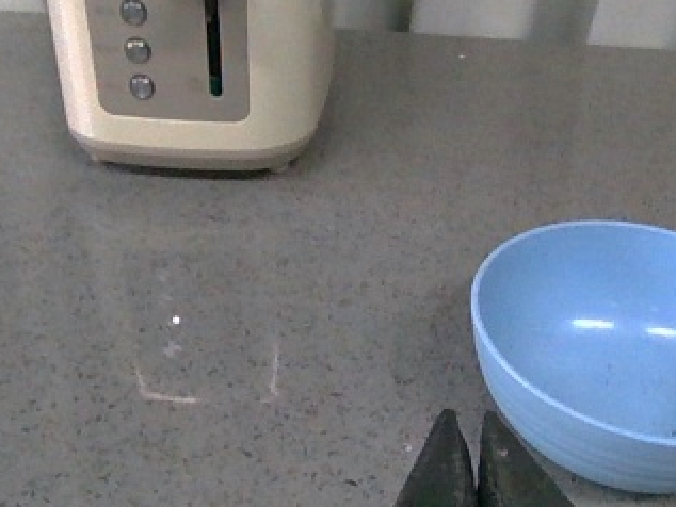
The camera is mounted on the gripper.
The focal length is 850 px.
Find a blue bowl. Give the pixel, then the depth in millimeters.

x=649, y=352, 362 mm

